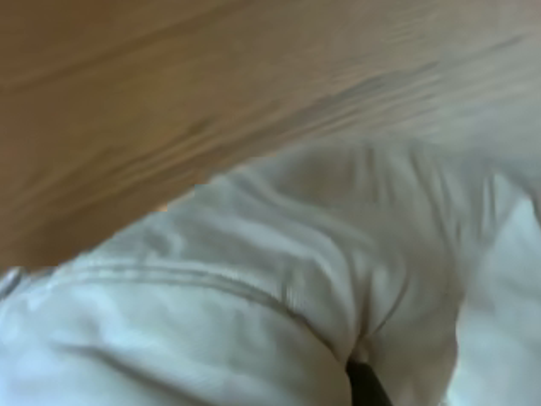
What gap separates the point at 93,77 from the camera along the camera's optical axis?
54.5cm

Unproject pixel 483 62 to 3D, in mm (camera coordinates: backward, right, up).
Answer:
(-391, 157, 104)

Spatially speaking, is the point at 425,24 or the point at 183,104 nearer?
the point at 425,24

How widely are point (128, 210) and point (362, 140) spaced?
0.230 meters

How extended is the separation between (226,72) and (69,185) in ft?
0.646

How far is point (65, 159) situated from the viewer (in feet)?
1.831

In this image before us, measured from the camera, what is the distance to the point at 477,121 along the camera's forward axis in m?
0.394

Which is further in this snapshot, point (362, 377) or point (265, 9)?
point (265, 9)

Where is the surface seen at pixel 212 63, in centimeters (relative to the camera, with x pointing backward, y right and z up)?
(-48.9, -4.9, 12.2)

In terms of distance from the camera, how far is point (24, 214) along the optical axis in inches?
22.85

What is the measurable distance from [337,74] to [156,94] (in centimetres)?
17.3

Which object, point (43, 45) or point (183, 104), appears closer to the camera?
point (183, 104)

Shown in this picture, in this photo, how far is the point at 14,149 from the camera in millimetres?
587

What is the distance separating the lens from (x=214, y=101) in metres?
0.488

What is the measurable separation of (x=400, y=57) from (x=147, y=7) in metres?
0.244

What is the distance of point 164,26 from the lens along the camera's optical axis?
509mm

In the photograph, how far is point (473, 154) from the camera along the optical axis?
0.395 metres
